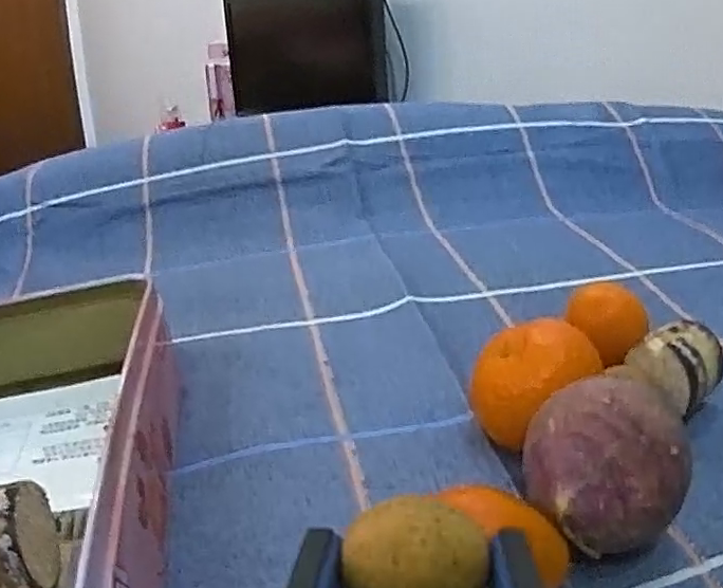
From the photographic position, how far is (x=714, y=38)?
1040 millimetres

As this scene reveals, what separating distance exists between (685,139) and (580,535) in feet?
1.36

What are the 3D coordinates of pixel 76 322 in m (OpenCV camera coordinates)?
(-0.122, 0.009, 0.257)

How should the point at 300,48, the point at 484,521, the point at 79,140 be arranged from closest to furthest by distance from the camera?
the point at 484,521 → the point at 300,48 → the point at 79,140

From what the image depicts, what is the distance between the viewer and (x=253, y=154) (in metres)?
0.43

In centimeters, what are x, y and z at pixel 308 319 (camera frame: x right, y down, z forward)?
(-2.5, 1.2, 30.8)

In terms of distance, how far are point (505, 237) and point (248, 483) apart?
0.24 meters

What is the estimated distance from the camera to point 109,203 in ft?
1.37

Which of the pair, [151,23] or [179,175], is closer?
[179,175]

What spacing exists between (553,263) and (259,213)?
188 mm

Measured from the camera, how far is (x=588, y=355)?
0.666 ft

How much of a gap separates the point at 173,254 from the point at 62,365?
0.458 ft

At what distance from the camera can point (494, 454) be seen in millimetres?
210

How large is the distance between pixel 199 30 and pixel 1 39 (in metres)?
1.93

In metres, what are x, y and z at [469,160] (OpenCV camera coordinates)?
(0.074, -0.095, 0.442)

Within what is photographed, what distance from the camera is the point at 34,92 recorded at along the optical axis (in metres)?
3.76

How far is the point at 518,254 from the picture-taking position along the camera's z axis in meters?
0.36

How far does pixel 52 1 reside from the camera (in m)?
3.64

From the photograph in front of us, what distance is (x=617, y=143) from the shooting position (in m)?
0.45

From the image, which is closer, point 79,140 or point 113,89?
point 113,89

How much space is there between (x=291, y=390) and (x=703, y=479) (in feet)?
0.52

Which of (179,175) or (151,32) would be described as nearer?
(179,175)

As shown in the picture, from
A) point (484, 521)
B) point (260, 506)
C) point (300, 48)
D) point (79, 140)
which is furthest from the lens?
point (79, 140)
